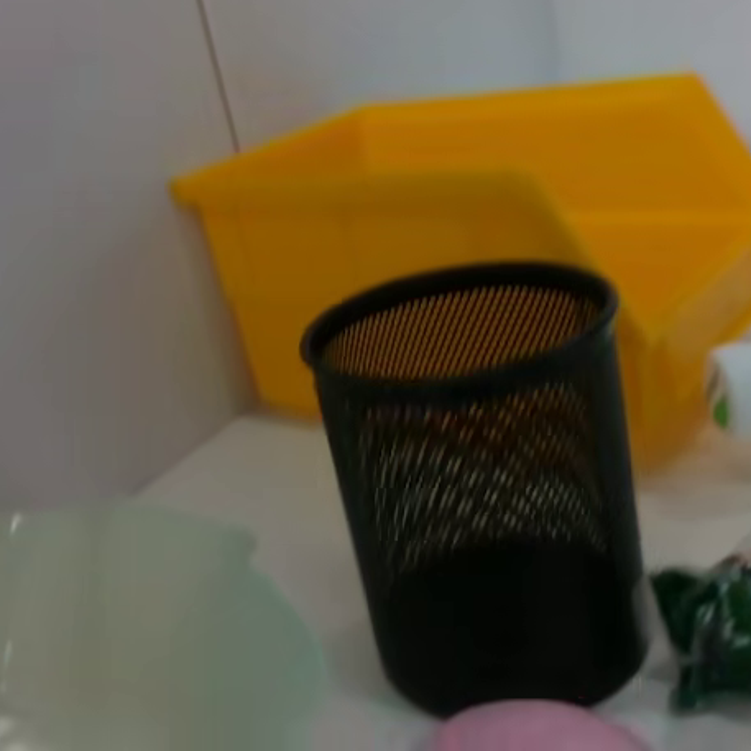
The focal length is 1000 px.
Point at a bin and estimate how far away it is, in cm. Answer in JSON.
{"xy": [500, 194], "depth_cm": 33.4}
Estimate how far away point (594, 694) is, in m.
0.27
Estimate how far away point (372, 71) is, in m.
0.56
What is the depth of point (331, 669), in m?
0.30
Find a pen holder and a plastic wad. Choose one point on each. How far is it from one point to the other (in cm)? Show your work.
Pen holder: pixel (482, 488), depth ~ 24.8 cm
Plastic wad: pixel (740, 626), depth ~ 24.8 cm
Gap in the image plane ~ 7.2 cm
Depth gap = 24.8 - 24.8 = 0.0 cm
Total distance = sqrt(gap in the image plane**2 + depth gap**2) = sqrt(7.2**2 + 0.0**2) = 7.2 cm
